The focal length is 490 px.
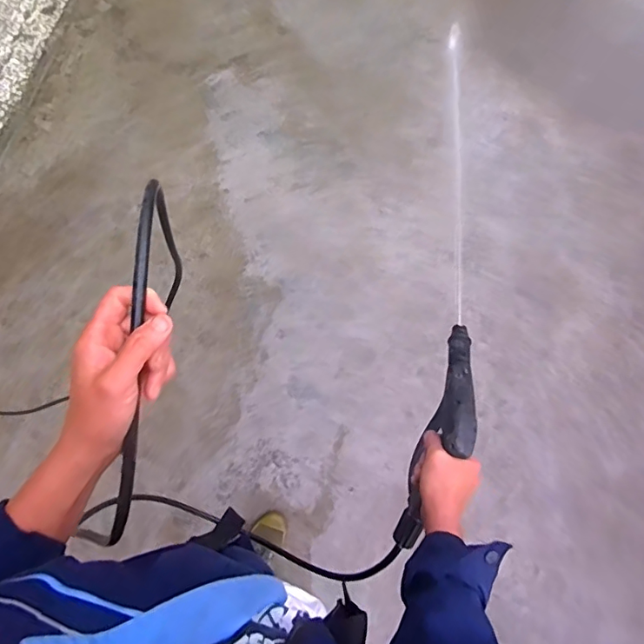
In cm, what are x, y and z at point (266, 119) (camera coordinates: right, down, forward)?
(-22.4, -81.4, 193.8)

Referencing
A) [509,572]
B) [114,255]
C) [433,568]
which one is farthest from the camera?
[114,255]

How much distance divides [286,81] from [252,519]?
1700 mm

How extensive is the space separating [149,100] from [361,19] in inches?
41.44

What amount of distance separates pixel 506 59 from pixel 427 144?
2.313ft

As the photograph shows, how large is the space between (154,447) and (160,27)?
1794 millimetres

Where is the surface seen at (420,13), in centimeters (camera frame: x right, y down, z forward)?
(46.3, -145.3, 225.7)

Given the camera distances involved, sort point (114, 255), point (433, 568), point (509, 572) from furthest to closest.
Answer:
point (114, 255), point (509, 572), point (433, 568)

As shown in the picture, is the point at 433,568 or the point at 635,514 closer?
the point at 433,568

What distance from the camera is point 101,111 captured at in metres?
1.932

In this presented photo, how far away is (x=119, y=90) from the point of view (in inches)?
77.68

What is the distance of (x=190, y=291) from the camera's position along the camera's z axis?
1.683 meters

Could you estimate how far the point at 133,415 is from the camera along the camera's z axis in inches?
15.20

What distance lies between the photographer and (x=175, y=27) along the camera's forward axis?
6.889 feet

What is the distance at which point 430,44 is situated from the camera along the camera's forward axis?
2.178 m

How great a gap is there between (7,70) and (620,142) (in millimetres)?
2501

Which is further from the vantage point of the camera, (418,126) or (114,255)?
(418,126)

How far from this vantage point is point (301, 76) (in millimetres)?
2061

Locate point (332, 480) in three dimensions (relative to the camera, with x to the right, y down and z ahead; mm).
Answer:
(32, 484, 1524)

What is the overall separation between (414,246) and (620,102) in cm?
116.8

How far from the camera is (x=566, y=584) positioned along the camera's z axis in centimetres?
151.5

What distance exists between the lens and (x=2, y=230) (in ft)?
5.696

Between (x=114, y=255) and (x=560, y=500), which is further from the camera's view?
(x=114, y=255)
